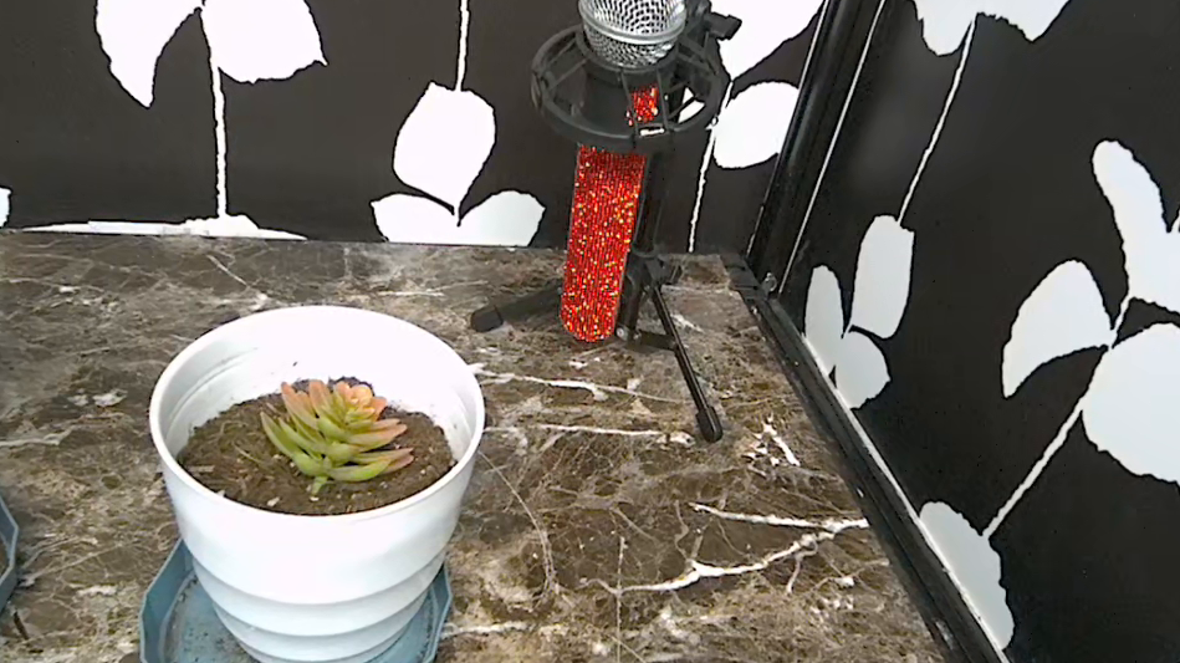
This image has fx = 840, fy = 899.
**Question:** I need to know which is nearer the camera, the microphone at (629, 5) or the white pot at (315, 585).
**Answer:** The white pot.

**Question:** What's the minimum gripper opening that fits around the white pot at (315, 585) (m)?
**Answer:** 0.123 meters.

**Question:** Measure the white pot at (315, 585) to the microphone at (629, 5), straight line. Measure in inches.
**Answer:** 10.9 inches.

